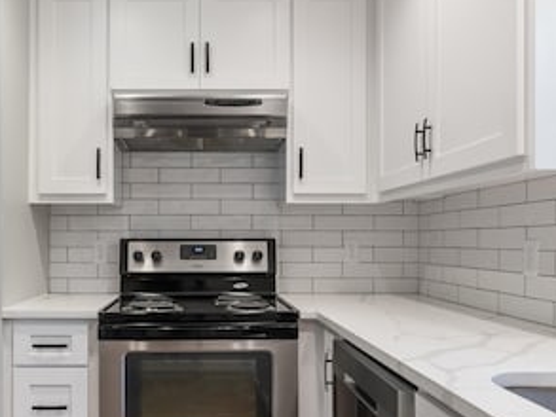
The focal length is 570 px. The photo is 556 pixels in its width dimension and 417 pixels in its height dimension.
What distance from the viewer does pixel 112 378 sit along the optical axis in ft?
6.74

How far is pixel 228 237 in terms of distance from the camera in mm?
2773

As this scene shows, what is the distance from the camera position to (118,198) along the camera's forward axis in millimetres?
2704

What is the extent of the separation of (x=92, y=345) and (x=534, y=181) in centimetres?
165

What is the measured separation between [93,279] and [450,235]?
1.65 meters

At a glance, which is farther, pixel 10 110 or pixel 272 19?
pixel 272 19

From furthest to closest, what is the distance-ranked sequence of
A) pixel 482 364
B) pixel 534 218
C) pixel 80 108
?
pixel 80 108 > pixel 534 218 > pixel 482 364

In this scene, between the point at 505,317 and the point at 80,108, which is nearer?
the point at 505,317

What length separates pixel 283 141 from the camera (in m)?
2.65

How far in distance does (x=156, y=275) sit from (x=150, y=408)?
74cm

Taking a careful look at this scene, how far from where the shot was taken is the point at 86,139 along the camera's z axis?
2.44 m

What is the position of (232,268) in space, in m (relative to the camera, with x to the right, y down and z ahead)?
(-0.23, 0.29, 2.72)

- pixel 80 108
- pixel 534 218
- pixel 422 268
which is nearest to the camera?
pixel 534 218

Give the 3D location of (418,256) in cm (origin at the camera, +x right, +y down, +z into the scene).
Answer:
(67, 25, 292)

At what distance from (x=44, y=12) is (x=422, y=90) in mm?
1608

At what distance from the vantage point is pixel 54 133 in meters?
2.42

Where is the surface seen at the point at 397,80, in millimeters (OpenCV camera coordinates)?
(449, -494, 2347)

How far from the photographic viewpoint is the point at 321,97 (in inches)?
103

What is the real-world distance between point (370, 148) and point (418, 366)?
4.98 ft

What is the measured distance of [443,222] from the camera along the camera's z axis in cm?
265

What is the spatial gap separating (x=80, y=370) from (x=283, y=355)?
78 cm

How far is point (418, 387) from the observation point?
1.25 m

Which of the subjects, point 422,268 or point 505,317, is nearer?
point 505,317
